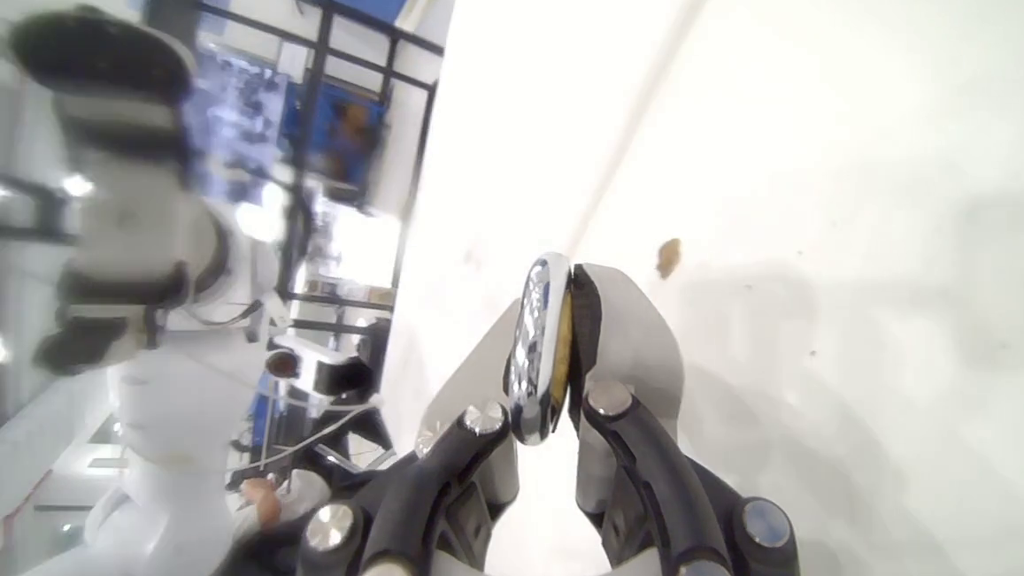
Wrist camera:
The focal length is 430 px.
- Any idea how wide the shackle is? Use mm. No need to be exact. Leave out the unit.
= 13
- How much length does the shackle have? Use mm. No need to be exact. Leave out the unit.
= 44
